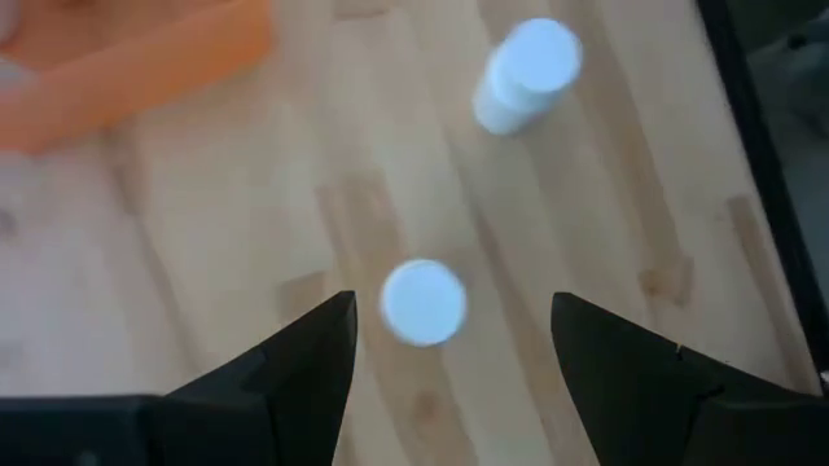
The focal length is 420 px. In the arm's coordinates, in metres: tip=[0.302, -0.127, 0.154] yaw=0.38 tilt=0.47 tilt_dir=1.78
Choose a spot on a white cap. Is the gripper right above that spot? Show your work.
White cap: pixel (424, 295)
Spot straight below the gripper: (425, 299)
Offset right in the image ~ 0.000 m
Offset up in the image ~ 0.002 m
Image right, in the arm's axes = (cos(yaw), sin(yaw)) = (cos(0.38), sin(0.38)) = (0.929, 0.371)
Image up, in the arm's axes = (-sin(yaw), cos(yaw)) = (-0.371, 0.929)
Move = offset right * image right + offset up * image up = 0.000 * (0.929, 0.371) + 0.002 * (-0.371, 0.929) = (-0.001, 0.002) m
Target = tip + move = (0.302, -0.127) + (-0.001, 0.002) = (0.301, -0.125) m
Distance to move = sqrt((-0.001)**2 + 0.002**2) = 0.002 m
Lined up (within 0.02 m)? 0.002 < 0.02, so yes
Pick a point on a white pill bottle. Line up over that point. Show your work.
White pill bottle: pixel (534, 65)
Spot straight below the gripper: (425, 299)
Offset right in the image ~ 0.050 m
Offset up in the image ~ 0.110 m
Image right, in the arm's axes = (cos(yaw), sin(yaw)) = (cos(0.38), sin(0.38)) = (0.929, 0.371)
Image up, in the arm's axes = (-sin(yaw), cos(yaw)) = (-0.371, 0.929)
Move = offset right * image right + offset up * image up = 0.050 * (0.929, 0.371) + 0.110 * (-0.371, 0.929) = (0.006, 0.121) m
Target = tip + move = (0.302, -0.127) + (0.006, 0.121) = (0.308, -0.006) m
Distance to move = sqrt(0.006**2 + 0.121**2) = 0.121 m
Lined up before the move (within 0.02 m)? 0.121 >= 0.02, so no
